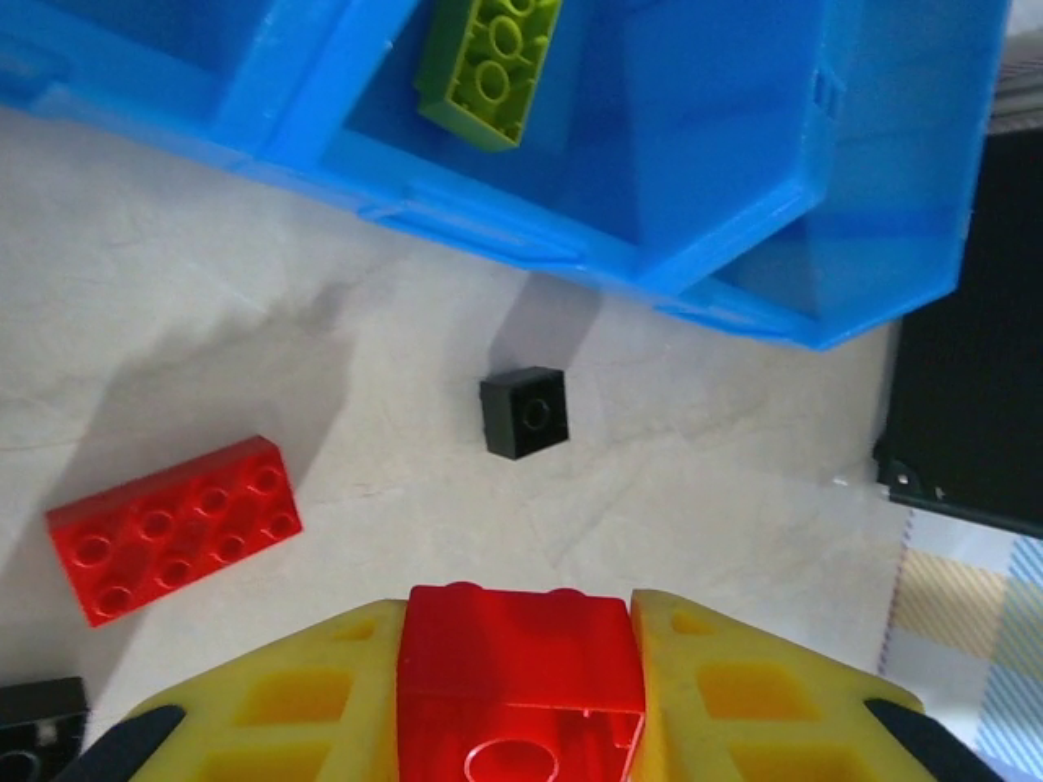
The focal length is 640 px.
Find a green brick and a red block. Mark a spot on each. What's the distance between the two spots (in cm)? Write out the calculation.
Green brick: at (476, 82), depth ≈ 20.8 cm
Red block: at (142, 538), depth ≈ 17.8 cm
Offset in the image plane ≈ 17.0 cm
Depth offset = 20.8 − 17.8 = 3.0 cm
Total distance = √(offset in the image plane² + depth offset²) = √(17.0² + 3.0²) = 17.3 cm
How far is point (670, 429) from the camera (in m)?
0.362
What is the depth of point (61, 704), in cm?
17.4
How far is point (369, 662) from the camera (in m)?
0.072
